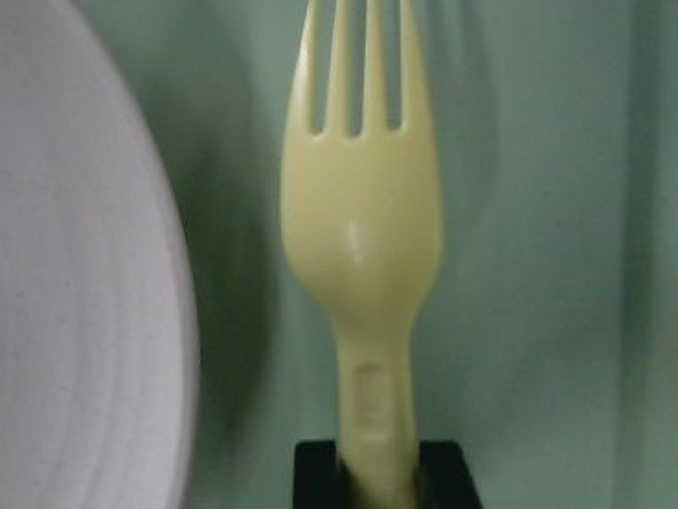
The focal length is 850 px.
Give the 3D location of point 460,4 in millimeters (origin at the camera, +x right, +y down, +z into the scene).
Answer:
(23, -46, 156)

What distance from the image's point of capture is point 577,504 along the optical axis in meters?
0.17

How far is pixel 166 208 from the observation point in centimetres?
13.4

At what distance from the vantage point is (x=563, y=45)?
158mm

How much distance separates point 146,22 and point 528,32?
0.234ft

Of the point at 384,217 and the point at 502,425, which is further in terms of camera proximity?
the point at 502,425

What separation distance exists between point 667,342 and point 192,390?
0.09 metres

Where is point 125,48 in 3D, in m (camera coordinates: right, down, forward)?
(-0.040, -0.039, 0.156)

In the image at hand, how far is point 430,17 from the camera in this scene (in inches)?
6.17

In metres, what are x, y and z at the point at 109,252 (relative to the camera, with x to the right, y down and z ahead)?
(-0.041, 0.000, 0.153)

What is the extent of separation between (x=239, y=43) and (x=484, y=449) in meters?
0.09

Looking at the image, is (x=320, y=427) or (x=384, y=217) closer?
(x=384, y=217)

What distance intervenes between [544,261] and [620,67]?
0.04m

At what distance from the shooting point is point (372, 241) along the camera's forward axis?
5.85 inches

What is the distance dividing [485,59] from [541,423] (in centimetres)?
7.2

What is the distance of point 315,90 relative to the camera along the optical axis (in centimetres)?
15.1

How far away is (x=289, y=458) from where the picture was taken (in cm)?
17.1

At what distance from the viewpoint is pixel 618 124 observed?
0.16 m

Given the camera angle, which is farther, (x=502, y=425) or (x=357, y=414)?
(x=502, y=425)

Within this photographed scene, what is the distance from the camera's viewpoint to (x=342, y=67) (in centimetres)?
15.1
